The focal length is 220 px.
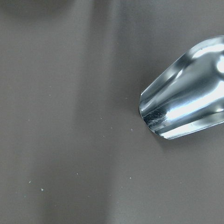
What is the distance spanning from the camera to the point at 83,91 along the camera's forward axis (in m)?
0.296

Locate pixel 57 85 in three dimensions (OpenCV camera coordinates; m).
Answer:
(-0.075, -0.036, 0.297)

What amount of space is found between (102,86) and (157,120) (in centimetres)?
8.7

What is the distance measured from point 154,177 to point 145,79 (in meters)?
0.131

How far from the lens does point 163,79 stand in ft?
0.933

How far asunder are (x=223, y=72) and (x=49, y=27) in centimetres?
24.2

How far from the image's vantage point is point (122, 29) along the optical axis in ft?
0.988

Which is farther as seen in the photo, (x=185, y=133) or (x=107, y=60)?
(x=107, y=60)

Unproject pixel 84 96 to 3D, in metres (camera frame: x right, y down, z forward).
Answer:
(-0.038, -0.021, 0.295)

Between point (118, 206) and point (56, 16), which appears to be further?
point (56, 16)

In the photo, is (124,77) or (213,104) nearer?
(213,104)

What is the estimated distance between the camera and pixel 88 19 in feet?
0.997

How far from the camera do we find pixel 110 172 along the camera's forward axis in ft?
0.943

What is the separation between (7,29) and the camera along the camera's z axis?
306mm

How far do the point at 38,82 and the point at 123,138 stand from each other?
0.465 feet

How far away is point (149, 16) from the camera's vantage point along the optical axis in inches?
11.89

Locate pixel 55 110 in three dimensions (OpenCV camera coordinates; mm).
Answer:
(-78, -2, 295)

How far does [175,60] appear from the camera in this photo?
29.6 cm

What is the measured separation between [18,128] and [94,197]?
5.46 inches

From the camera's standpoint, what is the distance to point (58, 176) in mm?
289

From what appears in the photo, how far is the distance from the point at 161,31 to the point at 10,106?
0.234 metres
